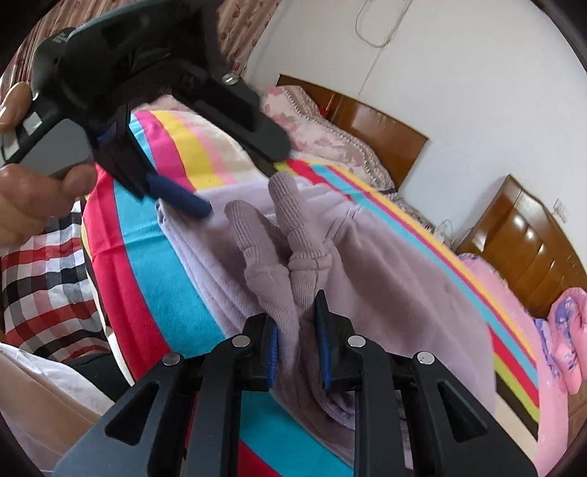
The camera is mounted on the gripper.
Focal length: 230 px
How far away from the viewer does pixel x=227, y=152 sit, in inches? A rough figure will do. Roughly 14 inches.
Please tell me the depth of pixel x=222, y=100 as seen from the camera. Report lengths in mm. It's 72 millimetres away.
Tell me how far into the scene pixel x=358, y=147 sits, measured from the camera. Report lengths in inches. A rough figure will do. I'd say 54 inches.
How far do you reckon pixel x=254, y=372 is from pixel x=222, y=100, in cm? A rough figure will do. Estimated: 10 centimetres.
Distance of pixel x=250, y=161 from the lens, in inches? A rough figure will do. It's 15 inches away.
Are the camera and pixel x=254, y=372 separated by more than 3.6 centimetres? yes
